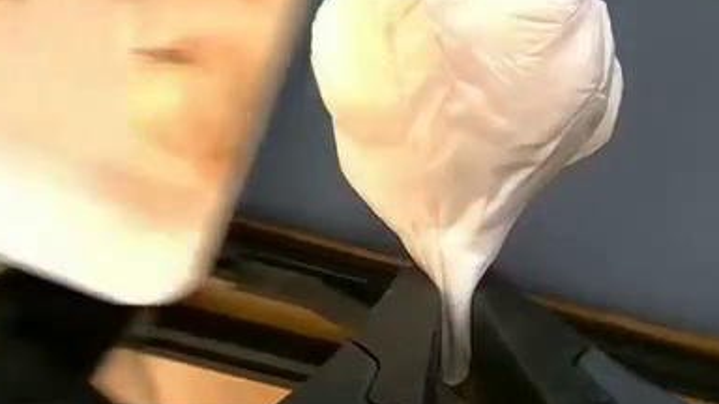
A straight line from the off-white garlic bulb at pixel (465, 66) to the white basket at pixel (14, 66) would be 213 millimeters long.
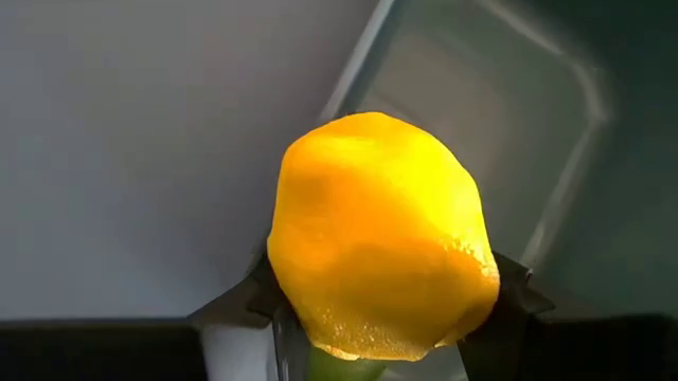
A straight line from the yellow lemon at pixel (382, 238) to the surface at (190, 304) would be 114 millimeters long.
